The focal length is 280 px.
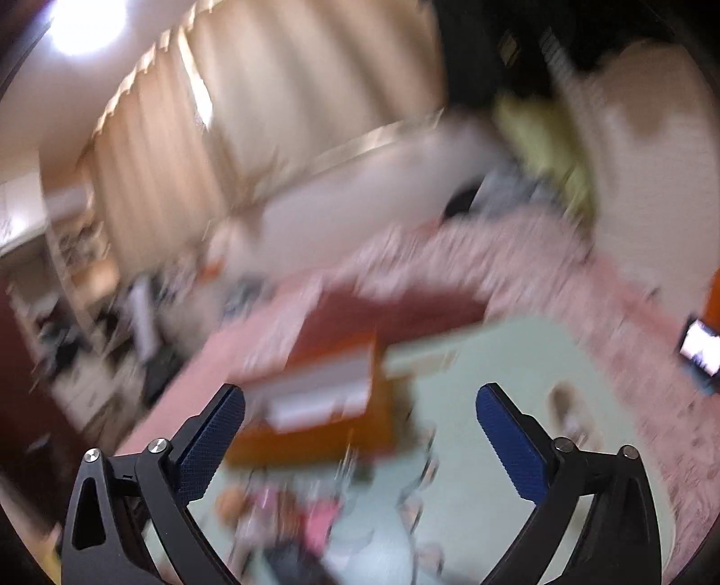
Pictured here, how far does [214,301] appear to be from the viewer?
1533 mm

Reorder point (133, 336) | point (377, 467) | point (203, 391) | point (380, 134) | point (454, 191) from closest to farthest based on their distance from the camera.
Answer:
point (377, 467)
point (203, 391)
point (380, 134)
point (454, 191)
point (133, 336)

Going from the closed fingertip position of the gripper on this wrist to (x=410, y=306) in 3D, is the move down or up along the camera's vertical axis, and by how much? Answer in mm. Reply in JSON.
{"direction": "up", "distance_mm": 35}

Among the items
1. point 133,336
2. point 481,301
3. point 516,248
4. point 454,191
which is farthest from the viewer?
point 133,336

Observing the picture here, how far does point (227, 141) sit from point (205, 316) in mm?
1033

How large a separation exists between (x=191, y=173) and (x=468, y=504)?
1882 millimetres

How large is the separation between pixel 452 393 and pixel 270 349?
2.424 ft

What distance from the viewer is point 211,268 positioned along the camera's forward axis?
157.5 centimetres

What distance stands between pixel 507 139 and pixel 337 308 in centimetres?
125.3

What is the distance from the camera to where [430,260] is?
92.3 centimetres

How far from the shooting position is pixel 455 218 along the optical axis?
1.17 m

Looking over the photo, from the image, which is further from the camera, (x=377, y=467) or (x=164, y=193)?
(x=164, y=193)

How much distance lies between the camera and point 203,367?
3.552 ft

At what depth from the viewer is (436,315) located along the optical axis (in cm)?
44.5

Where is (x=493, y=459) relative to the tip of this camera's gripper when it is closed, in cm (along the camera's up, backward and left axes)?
(-9.8, -6.6, -11.6)

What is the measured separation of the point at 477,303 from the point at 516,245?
14.97 inches

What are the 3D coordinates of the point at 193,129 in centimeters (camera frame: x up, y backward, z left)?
(106.7, -119.6, 101.1)

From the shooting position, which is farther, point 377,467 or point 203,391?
point 203,391

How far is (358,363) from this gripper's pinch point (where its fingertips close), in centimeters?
22.8

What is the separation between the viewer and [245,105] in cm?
112.2

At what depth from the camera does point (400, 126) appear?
1.09 meters

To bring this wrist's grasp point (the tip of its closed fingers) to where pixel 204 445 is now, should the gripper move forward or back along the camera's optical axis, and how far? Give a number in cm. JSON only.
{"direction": "back", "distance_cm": 6.1}

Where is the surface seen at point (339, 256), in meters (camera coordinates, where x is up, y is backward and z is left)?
(0.276, -1.543, 0.119)

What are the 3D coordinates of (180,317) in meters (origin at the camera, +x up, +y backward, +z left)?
(-0.074, -1.435, 1.095)

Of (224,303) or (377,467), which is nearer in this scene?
(377,467)

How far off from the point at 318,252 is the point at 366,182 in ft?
1.58

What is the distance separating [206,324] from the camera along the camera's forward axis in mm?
1440
